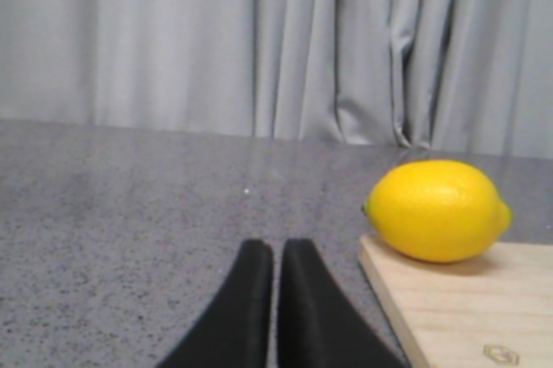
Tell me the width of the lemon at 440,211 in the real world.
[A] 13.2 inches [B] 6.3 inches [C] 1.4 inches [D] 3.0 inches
D
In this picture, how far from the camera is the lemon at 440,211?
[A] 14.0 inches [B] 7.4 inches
A
